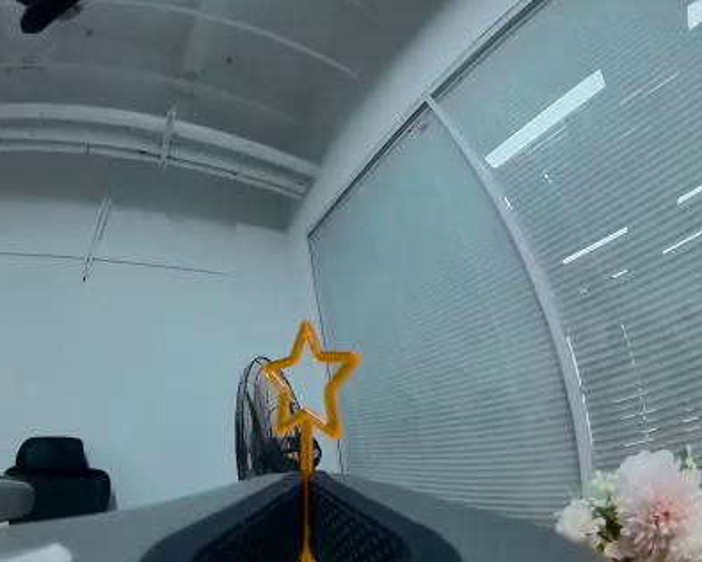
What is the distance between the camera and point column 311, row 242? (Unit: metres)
Approx. 1.93 m
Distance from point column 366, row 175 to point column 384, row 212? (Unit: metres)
Approx. 0.32 m
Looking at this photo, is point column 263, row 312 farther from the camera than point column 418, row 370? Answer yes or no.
Yes
